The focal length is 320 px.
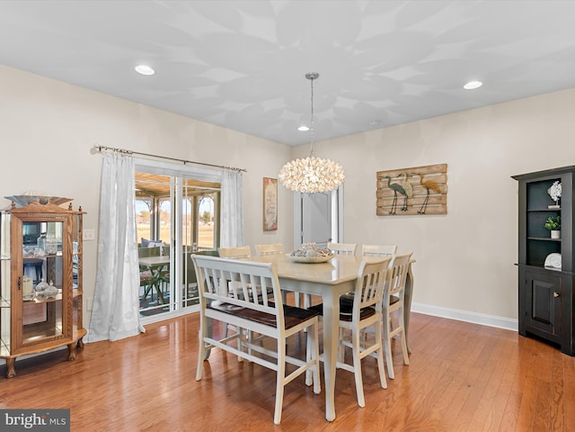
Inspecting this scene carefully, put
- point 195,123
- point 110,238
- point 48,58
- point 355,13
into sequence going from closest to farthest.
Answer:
point 355,13 → point 48,58 → point 110,238 → point 195,123

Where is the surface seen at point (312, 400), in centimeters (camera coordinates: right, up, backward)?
(18, -133, -233)

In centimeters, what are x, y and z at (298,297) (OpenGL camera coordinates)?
(13, -92, -366)

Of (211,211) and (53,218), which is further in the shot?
(211,211)

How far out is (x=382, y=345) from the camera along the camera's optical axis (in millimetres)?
2781

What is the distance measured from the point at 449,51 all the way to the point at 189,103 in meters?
2.83

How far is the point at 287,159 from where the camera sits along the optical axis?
6008mm

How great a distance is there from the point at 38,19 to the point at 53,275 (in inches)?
82.2

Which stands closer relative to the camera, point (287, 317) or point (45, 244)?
point (287, 317)

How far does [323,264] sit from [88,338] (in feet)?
8.59

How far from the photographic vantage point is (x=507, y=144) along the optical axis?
3.87m

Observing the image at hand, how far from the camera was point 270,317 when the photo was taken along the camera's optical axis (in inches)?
94.3

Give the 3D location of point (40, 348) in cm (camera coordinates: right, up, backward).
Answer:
(-213, -114, -279)

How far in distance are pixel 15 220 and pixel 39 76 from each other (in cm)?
150

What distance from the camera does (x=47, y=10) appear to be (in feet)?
7.14

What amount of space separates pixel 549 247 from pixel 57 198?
511 centimetres

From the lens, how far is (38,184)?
10.3 feet

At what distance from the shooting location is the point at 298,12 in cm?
221

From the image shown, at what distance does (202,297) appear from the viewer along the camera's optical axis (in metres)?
2.68

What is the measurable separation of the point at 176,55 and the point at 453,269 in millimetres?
4072

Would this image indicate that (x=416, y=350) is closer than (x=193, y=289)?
Yes

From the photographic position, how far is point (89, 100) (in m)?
3.49

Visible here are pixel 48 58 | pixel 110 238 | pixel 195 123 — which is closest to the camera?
pixel 48 58
